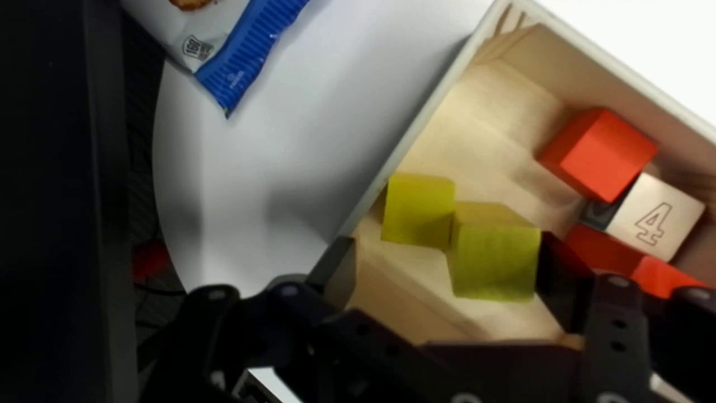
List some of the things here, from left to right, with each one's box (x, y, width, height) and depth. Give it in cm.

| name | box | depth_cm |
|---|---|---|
| blue snack bag | [123, 0, 186, 118] | 18.8 |
| wooden box | [341, 0, 375, 343] | 19.2 |
| wooden number block | [381, 173, 74, 77] | 17.1 |
| wooden number block | [448, 203, 93, 98] | 14.9 |
| wooden number block | [538, 108, 119, 95] | 17.2 |
| wooden number block | [581, 173, 124, 88] | 17.2 |

